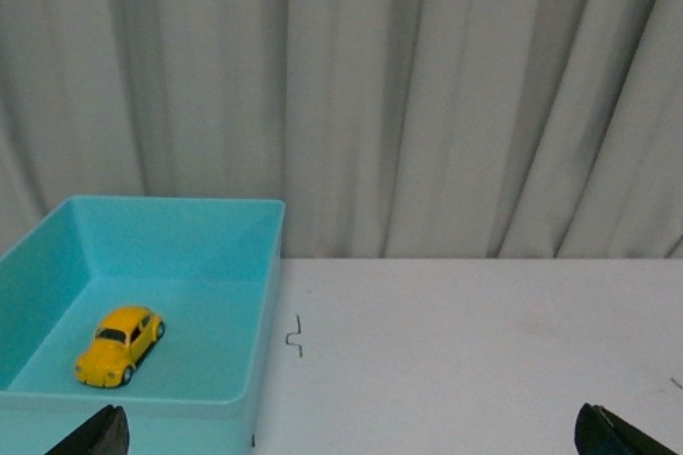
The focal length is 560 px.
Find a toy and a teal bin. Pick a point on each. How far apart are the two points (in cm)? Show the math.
Toy: pixel (128, 333), depth ≈ 48.0 cm
Teal bin: pixel (0, 367), depth ≈ 48.2 cm
Offset across the image ≈ 11.6 cm
Depth offset = 48.2 − 48.0 = 0.2 cm
Straight-line distance = √(offset across the image² + depth offset²) = √(11.6² + 0.2²) = 11.6 cm
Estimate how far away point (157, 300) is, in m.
0.605
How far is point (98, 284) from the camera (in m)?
0.633
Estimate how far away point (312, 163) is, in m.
0.592
